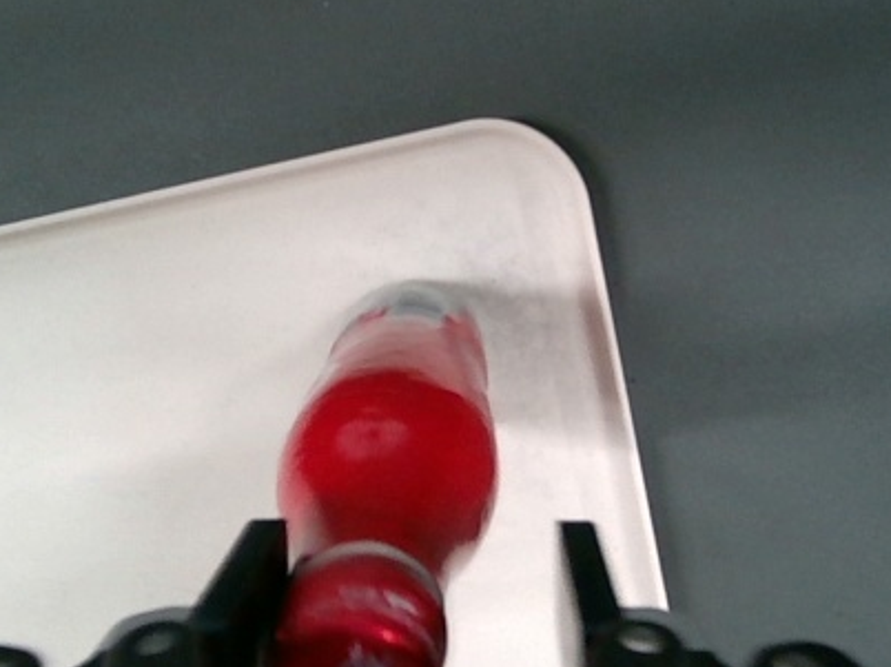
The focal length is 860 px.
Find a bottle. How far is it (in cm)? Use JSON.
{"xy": [388, 479], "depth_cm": 16.4}
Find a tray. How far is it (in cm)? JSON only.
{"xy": [14, 426], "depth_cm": 31.7}
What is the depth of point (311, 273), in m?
0.30
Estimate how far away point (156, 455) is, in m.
0.32
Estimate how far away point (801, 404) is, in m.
0.30
